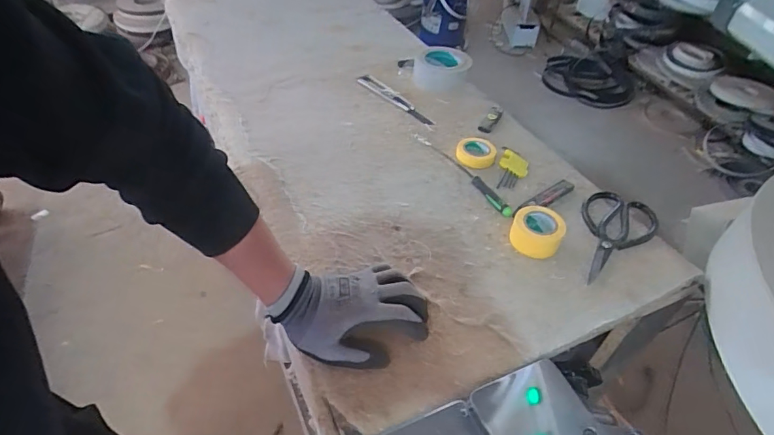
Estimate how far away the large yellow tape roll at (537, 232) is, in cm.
62.4
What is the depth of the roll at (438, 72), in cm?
94.3
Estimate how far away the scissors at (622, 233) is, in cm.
63.5
